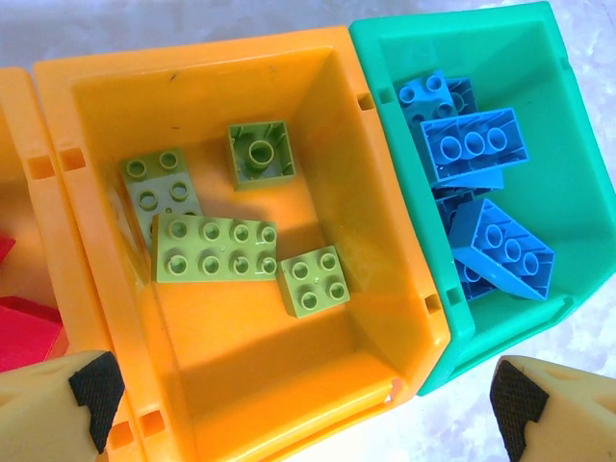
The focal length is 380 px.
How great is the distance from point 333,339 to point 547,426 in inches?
5.97

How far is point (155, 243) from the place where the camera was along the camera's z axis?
17.4 centimetres

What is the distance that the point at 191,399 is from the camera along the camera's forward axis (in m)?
0.193

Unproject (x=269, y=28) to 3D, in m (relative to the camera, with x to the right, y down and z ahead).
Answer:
(-0.020, -0.129, 0.235)

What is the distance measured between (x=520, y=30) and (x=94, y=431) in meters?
0.247

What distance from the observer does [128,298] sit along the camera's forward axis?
122mm

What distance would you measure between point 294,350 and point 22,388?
15.5cm

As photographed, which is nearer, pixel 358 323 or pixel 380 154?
pixel 380 154

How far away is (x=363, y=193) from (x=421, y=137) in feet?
0.161

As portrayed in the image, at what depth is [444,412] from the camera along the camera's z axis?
240mm

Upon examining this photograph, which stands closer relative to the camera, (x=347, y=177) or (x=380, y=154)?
(x=380, y=154)

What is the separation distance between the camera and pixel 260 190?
218mm

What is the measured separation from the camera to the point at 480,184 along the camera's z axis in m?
0.221

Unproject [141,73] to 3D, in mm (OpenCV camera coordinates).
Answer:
(-56, -57, 132)

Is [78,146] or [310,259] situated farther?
[310,259]

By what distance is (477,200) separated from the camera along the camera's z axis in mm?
209

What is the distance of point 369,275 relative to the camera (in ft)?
0.612
